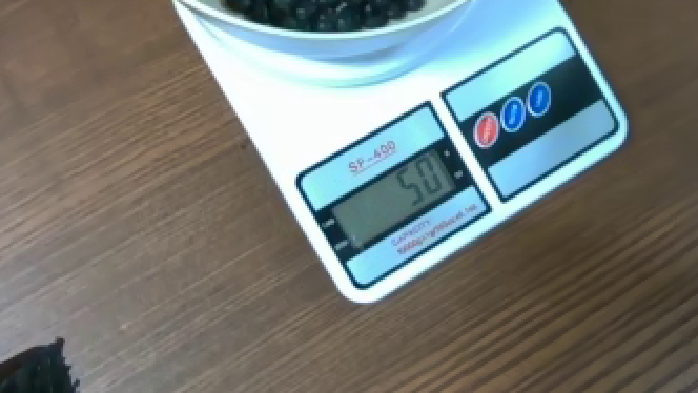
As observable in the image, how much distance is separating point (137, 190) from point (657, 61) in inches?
10.02

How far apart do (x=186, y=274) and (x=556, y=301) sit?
16.4cm

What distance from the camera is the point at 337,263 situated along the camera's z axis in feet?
0.944

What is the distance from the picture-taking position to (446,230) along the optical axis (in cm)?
29.3

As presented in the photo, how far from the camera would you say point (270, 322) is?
0.301 m

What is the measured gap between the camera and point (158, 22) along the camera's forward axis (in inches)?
12.46

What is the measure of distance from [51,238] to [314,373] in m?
0.125

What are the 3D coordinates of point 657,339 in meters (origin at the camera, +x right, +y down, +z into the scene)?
(0.142, 0.066, 0.308)

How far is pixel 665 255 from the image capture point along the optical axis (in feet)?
1.027

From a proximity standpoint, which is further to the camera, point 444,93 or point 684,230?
point 684,230

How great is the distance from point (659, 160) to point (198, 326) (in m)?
0.226

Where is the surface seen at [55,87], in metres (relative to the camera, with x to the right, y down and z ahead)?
(-0.129, -0.049, 0.310)

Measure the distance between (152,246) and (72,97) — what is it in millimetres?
76

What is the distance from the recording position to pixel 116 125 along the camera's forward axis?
30.9 cm

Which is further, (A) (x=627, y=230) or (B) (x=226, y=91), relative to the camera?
(A) (x=627, y=230)

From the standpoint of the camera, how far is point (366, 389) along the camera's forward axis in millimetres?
299

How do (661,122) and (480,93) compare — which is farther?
(661,122)

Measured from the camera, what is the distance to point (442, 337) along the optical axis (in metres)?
0.304

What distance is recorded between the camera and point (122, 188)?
1.003 feet

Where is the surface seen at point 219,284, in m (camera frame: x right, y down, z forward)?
(-0.055, 0.037, 0.302)

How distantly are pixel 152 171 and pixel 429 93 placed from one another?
0.414 feet
